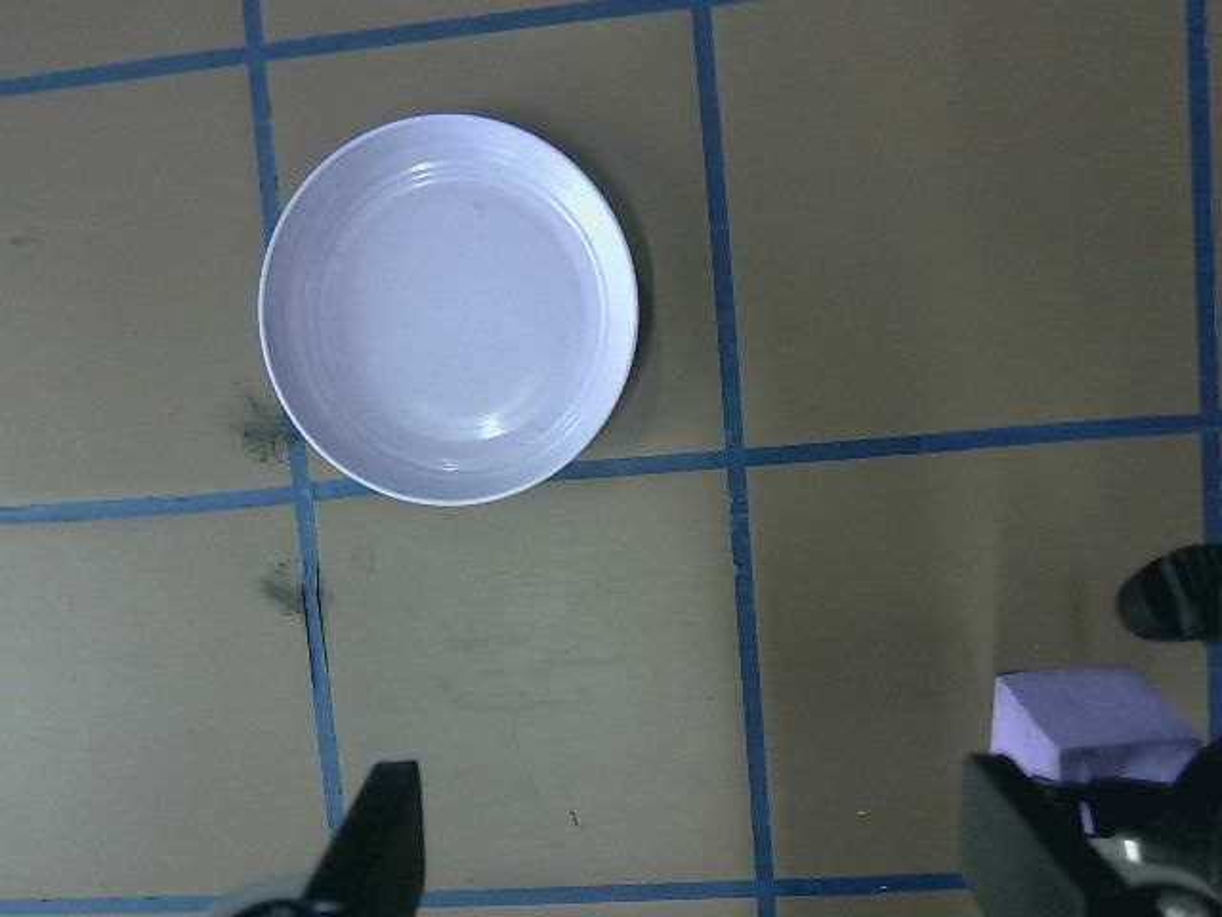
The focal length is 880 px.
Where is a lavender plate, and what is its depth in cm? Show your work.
Position in the image: (451, 304)
Edges: (448, 115), (448, 505)
Size in the image = 505 − 115 = 390 px
Real size ≈ 19.9 cm
Distance = focal length × real size / size in the image = 880 × 19.9 / 390 = 44.9 cm
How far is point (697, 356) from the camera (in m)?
0.47
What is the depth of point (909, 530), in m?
0.47
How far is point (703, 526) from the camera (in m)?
0.47
